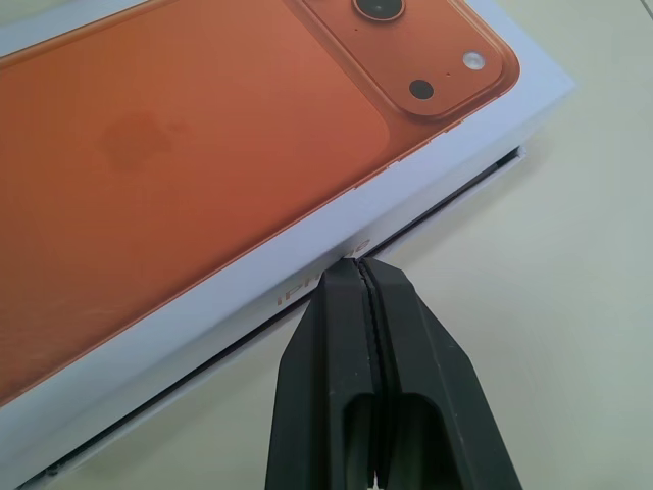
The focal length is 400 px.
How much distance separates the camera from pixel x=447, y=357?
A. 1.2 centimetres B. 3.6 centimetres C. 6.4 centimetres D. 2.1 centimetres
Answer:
C. 6.4 centimetres
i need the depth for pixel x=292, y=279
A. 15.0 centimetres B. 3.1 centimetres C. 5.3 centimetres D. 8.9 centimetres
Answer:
D. 8.9 centimetres
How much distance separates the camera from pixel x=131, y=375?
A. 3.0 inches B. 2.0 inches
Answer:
A. 3.0 inches
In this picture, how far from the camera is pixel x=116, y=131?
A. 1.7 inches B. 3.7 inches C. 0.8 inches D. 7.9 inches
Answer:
B. 3.7 inches
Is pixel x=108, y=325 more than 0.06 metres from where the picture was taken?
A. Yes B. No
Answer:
A. Yes
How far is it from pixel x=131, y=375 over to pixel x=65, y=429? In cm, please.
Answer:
1.6 centimetres
